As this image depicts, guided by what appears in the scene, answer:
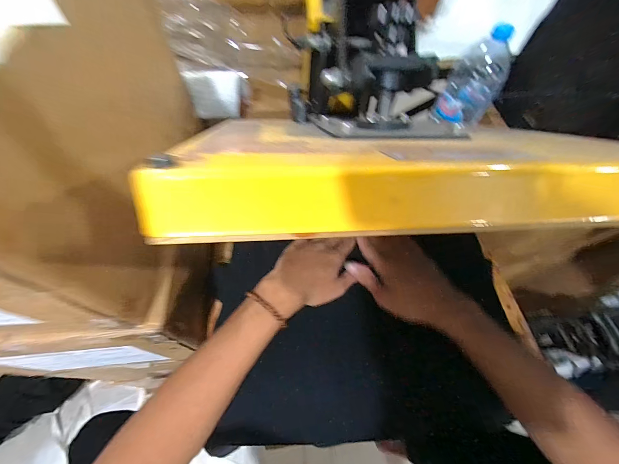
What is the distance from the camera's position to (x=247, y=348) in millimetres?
297

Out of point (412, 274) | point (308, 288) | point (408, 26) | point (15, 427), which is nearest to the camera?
point (408, 26)

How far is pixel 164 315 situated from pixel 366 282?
263mm

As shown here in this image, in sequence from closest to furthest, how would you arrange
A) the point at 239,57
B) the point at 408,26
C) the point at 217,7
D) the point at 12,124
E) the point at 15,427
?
the point at 12,124 → the point at 408,26 → the point at 217,7 → the point at 239,57 → the point at 15,427

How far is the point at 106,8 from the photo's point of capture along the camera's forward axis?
32.2 cm

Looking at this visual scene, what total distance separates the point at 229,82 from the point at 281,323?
1.494 ft

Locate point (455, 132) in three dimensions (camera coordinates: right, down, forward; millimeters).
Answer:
(142, -96, 278)

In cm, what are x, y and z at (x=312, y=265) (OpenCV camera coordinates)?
(0.4, 4.3, 36.8)

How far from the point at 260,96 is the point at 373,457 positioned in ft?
3.563

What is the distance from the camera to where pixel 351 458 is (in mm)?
894

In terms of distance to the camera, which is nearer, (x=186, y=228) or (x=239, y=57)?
(x=186, y=228)

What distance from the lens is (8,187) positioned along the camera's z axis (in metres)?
0.191

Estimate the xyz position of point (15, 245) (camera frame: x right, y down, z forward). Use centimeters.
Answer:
(-20.4, 0.9, 19.9)

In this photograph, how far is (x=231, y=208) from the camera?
0.511 feet

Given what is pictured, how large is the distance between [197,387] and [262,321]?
0.274ft

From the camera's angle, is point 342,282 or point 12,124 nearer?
point 12,124

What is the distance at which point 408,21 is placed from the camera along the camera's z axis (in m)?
0.272

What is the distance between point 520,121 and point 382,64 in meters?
0.511

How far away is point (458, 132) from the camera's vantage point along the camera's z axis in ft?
0.914

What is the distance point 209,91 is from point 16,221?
0.426m

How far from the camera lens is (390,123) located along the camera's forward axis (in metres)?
0.319

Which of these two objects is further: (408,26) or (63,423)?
(63,423)

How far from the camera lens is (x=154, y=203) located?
140mm
